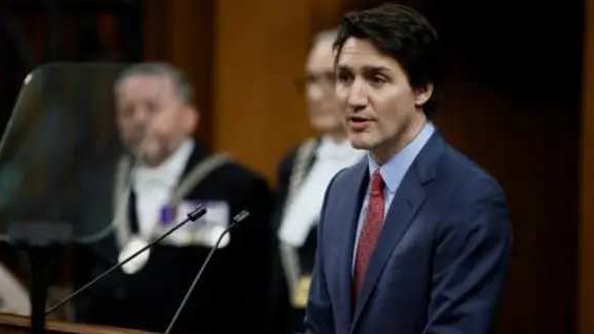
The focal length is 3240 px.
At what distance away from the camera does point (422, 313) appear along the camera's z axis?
6.36 m

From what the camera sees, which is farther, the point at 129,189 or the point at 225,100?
the point at 225,100

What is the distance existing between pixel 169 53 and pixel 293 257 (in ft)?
11.8

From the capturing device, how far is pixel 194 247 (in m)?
9.95

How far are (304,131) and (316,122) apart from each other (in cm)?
260

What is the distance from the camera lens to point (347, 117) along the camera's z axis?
654 cm

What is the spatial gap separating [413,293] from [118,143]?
4.37 meters

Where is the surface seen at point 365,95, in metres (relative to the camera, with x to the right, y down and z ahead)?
(0.14, -0.14, 6.48)

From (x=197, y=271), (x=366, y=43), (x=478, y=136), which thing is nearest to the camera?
(x=366, y=43)

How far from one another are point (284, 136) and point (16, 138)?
14.1ft

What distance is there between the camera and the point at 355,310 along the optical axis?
6508 millimetres

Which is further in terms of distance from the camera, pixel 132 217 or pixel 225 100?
pixel 225 100

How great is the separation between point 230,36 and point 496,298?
6105 millimetres

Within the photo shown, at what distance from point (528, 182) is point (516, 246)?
9.3 inches

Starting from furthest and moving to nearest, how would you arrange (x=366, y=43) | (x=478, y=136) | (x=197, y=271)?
(x=478, y=136)
(x=197, y=271)
(x=366, y=43)

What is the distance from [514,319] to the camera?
38.7 ft

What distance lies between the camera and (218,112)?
1247 centimetres

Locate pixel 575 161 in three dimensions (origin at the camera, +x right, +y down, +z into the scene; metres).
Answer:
(1.00, -0.02, 11.64)

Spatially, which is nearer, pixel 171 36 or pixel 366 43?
pixel 366 43

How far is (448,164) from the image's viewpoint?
6.53 meters

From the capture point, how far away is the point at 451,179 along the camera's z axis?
647 cm

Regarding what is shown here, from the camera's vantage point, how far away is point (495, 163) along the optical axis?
11.7 metres

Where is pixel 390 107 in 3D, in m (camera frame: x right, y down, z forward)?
(0.19, -0.12, 6.48)
